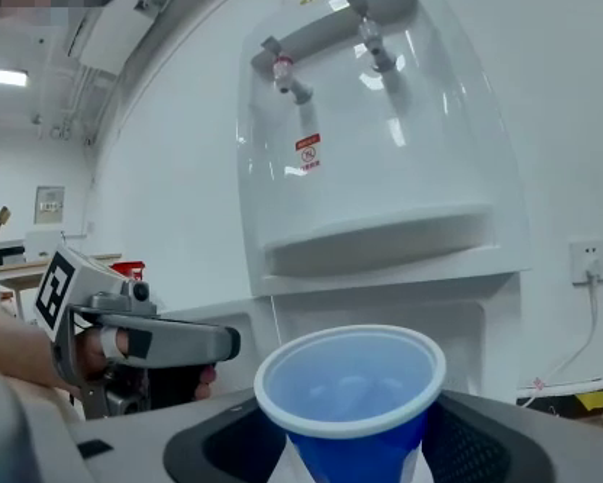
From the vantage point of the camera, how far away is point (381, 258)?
0.559 ft

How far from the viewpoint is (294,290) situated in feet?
0.76

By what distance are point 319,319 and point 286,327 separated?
51mm

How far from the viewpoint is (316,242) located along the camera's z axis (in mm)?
183

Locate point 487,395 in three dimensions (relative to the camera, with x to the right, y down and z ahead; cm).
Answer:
(19.2, 16.1, 13.9)

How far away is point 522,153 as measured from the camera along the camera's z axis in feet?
0.95

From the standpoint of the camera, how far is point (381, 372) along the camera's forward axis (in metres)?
0.08

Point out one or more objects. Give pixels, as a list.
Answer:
- cup (351, 414)

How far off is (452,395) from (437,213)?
120 millimetres

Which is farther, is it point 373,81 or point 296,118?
point 296,118

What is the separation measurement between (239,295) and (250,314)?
0.122 ft

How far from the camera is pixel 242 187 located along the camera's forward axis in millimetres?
293

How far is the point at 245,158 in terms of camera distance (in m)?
0.29

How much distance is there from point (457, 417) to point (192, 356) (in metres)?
0.16

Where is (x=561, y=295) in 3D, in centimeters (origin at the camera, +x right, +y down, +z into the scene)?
(49.6, 8.2, 22.4)

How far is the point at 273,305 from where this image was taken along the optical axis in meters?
0.29

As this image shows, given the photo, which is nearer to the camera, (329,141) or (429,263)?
(429,263)

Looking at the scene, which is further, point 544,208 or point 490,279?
point 544,208
